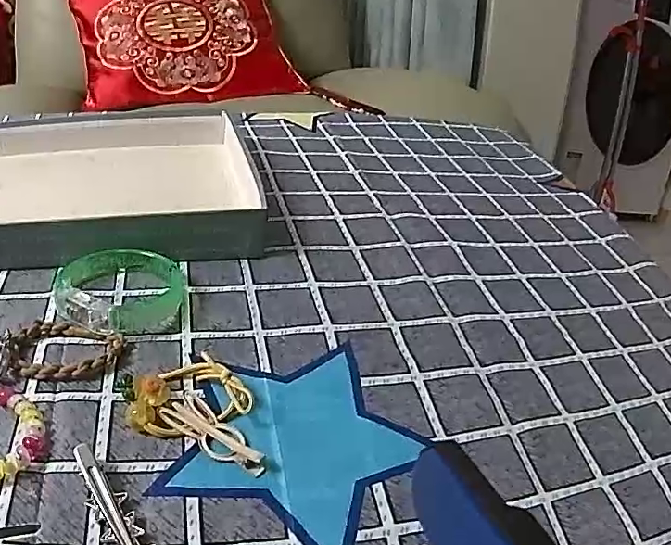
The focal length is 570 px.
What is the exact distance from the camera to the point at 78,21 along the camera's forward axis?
995mm

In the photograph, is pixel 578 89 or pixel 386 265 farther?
pixel 578 89

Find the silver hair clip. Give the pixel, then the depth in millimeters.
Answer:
[120, 520], 190 millimeters

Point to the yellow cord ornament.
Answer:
(191, 409)

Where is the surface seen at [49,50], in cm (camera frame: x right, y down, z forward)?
(-58.9, -49.3, 105.3)

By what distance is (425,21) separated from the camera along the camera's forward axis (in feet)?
3.774

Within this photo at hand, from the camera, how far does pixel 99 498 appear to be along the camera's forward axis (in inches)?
7.67

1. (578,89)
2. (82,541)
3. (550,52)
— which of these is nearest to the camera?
(82,541)

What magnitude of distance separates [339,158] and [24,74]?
92.9cm

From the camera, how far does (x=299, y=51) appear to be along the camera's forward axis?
1229 mm

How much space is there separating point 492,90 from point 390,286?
3.306 feet

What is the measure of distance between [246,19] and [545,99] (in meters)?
0.716

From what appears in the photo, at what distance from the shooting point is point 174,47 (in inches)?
37.80

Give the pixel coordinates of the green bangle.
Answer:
(121, 288)

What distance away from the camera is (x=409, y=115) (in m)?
0.908

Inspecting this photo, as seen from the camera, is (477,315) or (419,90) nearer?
(477,315)

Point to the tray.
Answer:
[56,233]

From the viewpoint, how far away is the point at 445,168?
0.553 meters

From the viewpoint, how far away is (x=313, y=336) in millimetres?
311

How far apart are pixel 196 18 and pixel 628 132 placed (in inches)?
55.22

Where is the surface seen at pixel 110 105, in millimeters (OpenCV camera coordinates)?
(-380, -298, 911)
